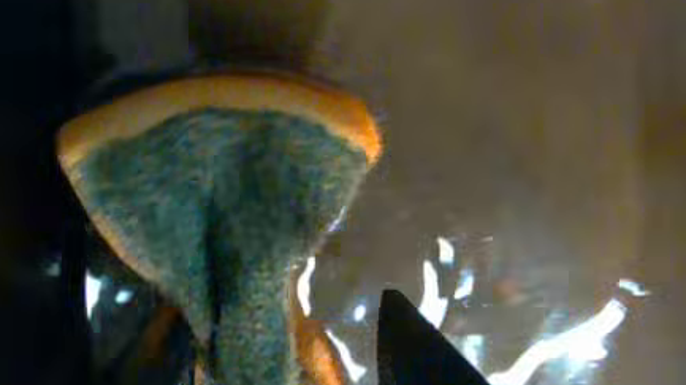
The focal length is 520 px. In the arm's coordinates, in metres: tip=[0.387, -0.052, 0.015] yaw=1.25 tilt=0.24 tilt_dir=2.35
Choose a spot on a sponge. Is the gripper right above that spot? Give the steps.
Sponge: at (217, 162)
Spot straight below the gripper: (286, 316)
Offset right in the picture ≈ -0.013 m
Offset up in the picture ≈ 0.029 m
Picture right, in the arm's axes = (cos(yaw), sin(yaw)) = (cos(1.25), sin(1.25)) = (0.315, 0.949)
Picture up, in the arm's axes = (-sin(yaw), cos(yaw)) = (-0.949, 0.315)
Move = offset right × picture right + offset up × picture up = -0.013 × (0.315, 0.949) + 0.029 × (-0.949, 0.315) = (-0.032, -0.003) m
New position = tip + move = (0.387, -0.052) + (-0.032, -0.003) = (0.355, -0.055) m
Length of the move = √((-0.032)² + (-0.003)²) = 0.032 m
Lined up (within 0.02 m)? 0.032 ≥ 0.02, so no
